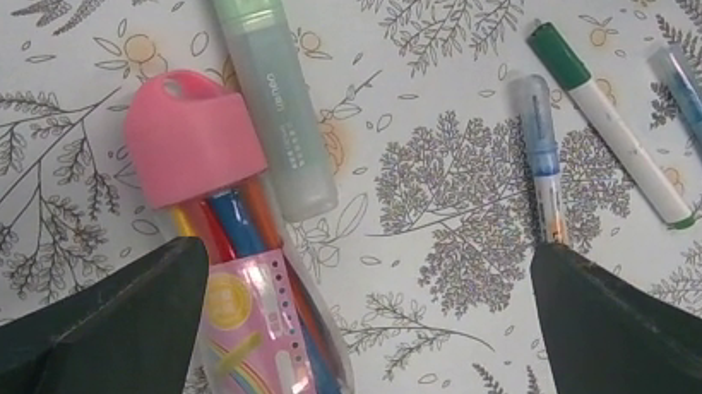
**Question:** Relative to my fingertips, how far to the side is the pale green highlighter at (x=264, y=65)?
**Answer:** From here, 0.039 meters left.

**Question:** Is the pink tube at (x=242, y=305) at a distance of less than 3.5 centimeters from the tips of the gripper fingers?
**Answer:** no

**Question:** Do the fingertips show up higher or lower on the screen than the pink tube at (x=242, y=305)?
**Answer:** In the frame, the fingertips appear higher than the pink tube at (x=242, y=305).

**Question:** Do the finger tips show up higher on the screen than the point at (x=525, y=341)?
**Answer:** Yes.

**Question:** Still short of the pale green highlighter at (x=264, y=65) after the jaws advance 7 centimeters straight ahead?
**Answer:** yes

